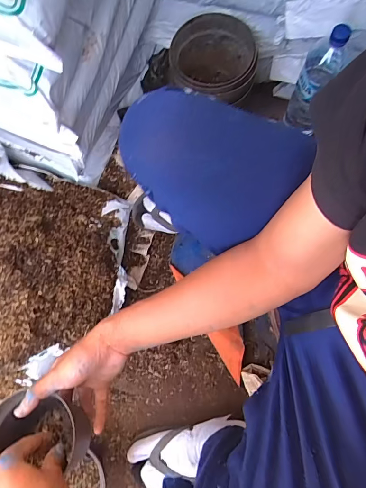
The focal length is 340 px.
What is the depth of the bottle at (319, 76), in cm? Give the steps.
Edges: (344, 24), (293, 127)
Physical size ≈ 23.7 cm
Apparent size = sqrt((344 - 293)^2 + (127 - 24)^2) = 115 px
Depth = focal length * physical size / apparent size = 340 * 23.7 / 115 = 70.1 cm
